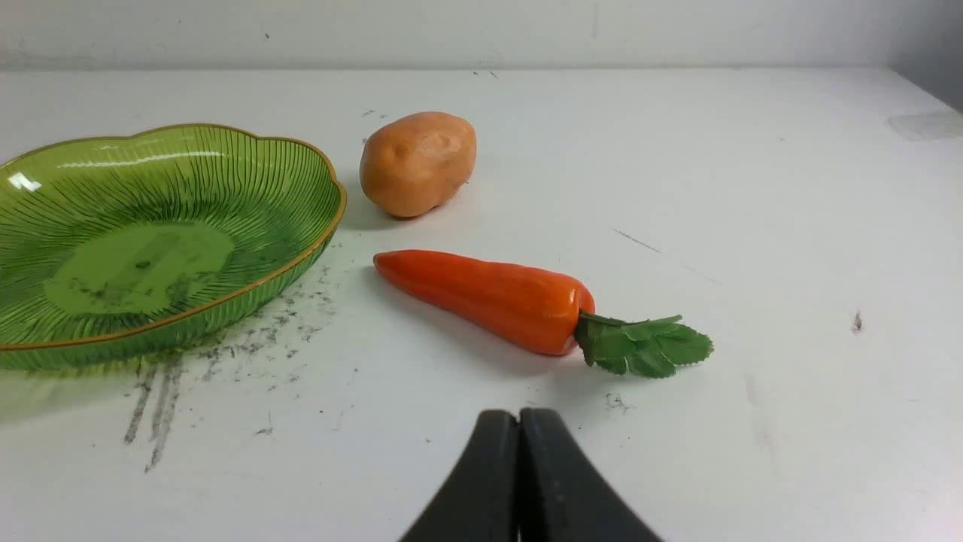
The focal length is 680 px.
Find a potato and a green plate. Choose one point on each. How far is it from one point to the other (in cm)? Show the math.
Potato: at (419, 153), depth ≈ 44.0 cm
Green plate: at (165, 223), depth ≈ 45.7 cm
Difference in the image plane ≈ 17.6 cm
Depth difference = 45.7 - 44.0 = 1.7 cm
Distance = sqrt(difference in the image plane^2 + depth difference^2) = sqrt(17.6^2 + 1.7^2) = 17.7 cm
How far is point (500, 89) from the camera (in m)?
0.681
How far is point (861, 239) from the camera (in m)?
0.445
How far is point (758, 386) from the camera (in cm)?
33.2
